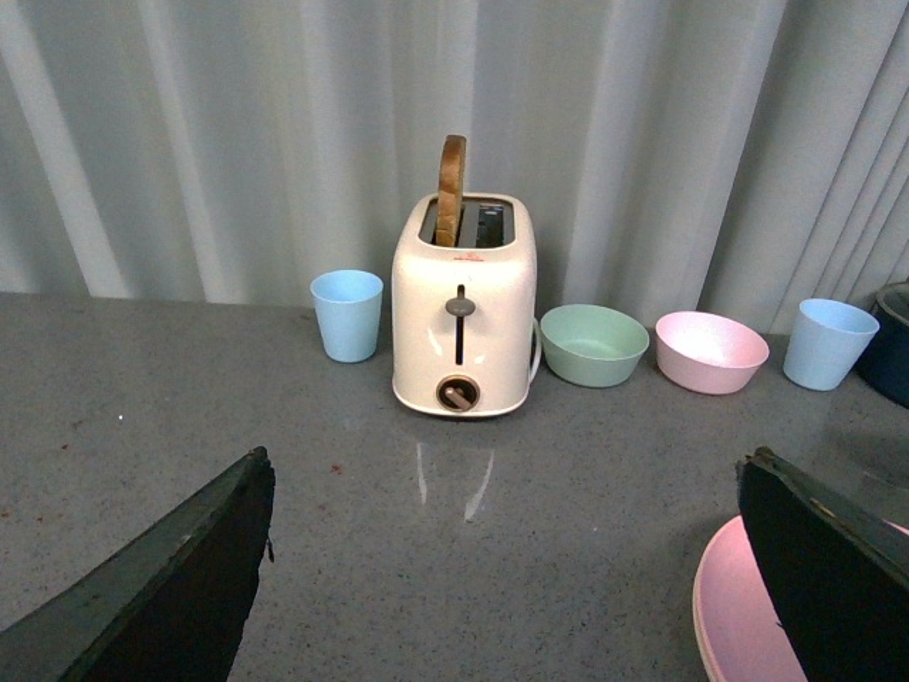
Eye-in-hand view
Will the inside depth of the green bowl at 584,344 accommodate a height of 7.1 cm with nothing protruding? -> no
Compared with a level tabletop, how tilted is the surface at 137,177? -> 86 deg
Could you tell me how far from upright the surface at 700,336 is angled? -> 40 deg
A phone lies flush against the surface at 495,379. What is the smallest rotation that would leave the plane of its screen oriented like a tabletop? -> 88 deg
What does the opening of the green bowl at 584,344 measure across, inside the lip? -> 11.7 cm
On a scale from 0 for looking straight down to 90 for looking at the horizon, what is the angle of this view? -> 60 deg
